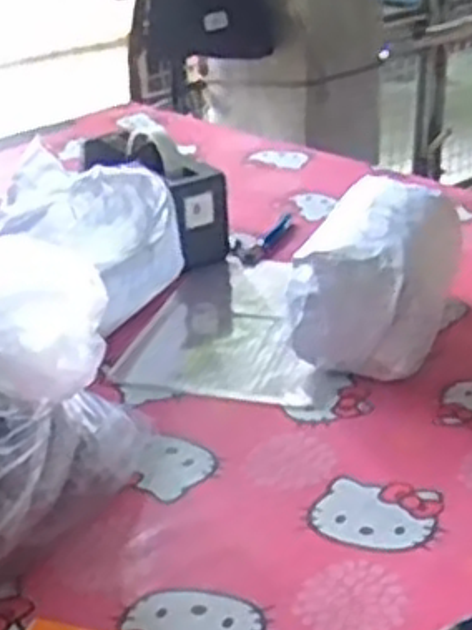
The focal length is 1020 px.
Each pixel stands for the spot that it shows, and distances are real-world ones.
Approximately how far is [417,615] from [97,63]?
6.060ft

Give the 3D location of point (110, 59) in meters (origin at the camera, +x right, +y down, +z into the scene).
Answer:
(-0.275, -0.561, 2.259)

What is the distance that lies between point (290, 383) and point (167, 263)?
0.181 metres

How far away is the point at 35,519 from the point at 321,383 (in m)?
0.307

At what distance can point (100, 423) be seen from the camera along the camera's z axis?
68.6cm

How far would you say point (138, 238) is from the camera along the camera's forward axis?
897 millimetres

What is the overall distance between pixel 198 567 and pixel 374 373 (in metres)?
0.246

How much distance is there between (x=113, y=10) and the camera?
2241 millimetres

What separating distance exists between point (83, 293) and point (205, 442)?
17.0cm

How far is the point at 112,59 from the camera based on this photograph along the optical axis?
2.259m

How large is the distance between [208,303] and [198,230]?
0.072 metres

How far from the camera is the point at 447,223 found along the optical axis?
2.995 feet

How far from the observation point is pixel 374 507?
669mm

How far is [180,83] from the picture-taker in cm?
251.6

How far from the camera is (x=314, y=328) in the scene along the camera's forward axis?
0.802 m

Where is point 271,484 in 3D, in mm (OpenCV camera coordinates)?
(25, 116, 698)

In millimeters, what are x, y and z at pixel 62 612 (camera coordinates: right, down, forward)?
(-101, 173, 593)

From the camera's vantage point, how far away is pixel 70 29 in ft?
7.132
